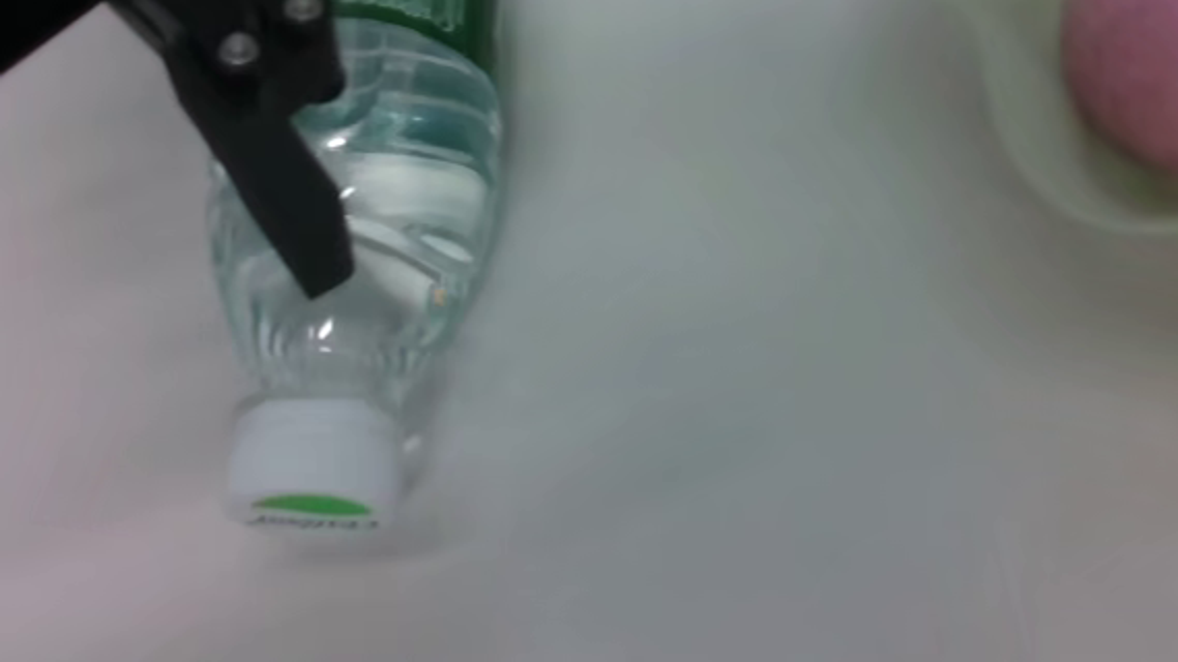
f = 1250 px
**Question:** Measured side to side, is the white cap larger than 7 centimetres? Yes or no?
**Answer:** No

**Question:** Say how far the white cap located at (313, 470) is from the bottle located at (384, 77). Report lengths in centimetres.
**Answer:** 8.0

